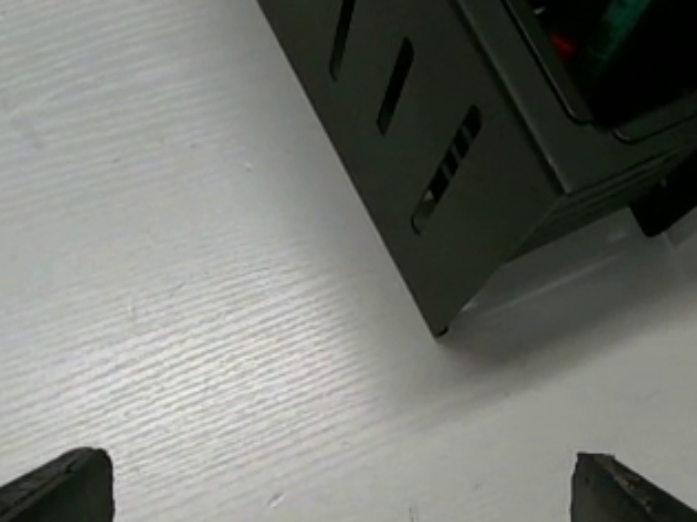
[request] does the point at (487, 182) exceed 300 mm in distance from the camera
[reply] No
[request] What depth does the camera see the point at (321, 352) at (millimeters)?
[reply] 314 mm
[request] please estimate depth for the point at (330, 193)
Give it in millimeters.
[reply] 337 mm
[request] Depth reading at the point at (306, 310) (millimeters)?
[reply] 319 mm
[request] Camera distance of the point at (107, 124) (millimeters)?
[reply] 334 mm
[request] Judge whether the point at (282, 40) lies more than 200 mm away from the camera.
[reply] Yes
